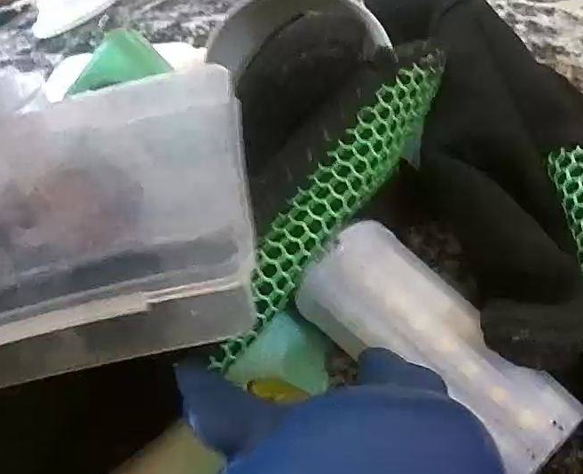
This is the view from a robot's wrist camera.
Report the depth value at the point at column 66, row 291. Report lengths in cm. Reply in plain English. The point at column 66, row 291 lies at roughly 7.8 centimetres from the camera.
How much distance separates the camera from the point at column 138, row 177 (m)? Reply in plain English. From where the picture was taken, the point at column 138, row 177 is about 0.088 metres away.
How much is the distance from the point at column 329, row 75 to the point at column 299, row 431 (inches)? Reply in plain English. Straight-line distance, the point at column 329, row 75 to the point at column 299, row 431: 3.4 inches.
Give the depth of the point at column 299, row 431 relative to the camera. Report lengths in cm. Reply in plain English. The camera is separated from the point at column 299, row 431 by 7.2 centimetres.
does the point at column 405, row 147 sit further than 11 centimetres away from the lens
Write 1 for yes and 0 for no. 1
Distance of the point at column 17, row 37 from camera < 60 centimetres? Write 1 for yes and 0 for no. 1
